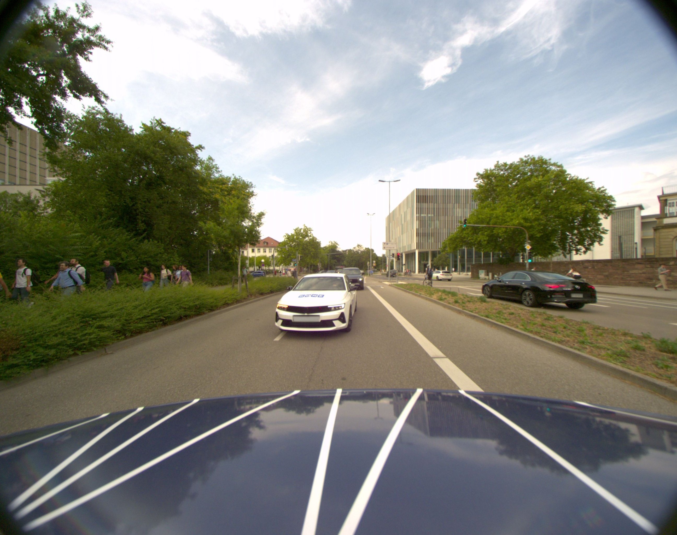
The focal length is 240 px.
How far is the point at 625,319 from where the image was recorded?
7.81 meters

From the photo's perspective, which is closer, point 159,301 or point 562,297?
point 159,301

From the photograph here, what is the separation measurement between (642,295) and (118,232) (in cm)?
3167

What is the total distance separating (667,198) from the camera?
28702mm

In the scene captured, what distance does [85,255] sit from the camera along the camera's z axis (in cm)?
1104

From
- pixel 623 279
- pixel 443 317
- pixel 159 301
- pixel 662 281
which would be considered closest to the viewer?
pixel 159 301

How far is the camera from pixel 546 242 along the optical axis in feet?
105

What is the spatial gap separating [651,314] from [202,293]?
16.2 metres

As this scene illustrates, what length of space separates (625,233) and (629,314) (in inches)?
2225

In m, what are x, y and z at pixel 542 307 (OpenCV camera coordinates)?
(7.26, 1.32, 8.50)

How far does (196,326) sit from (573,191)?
112ft

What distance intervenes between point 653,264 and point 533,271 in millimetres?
8803

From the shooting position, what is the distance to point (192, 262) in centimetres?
1870

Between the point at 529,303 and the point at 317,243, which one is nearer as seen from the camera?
the point at 529,303

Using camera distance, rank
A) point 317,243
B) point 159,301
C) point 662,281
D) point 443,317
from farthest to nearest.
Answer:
point 317,243 > point 662,281 > point 443,317 > point 159,301

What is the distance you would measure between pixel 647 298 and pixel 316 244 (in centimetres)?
4937

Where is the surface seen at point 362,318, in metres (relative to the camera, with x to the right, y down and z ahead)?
(0.77, 1.61, 7.95)

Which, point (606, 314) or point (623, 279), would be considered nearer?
point (606, 314)

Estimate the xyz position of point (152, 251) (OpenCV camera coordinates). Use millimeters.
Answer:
(-10500, -1043, 13332)

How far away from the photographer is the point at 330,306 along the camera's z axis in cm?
565

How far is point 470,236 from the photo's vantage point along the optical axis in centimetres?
3010

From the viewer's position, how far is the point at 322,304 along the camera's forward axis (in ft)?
17.8

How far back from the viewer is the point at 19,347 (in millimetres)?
3514
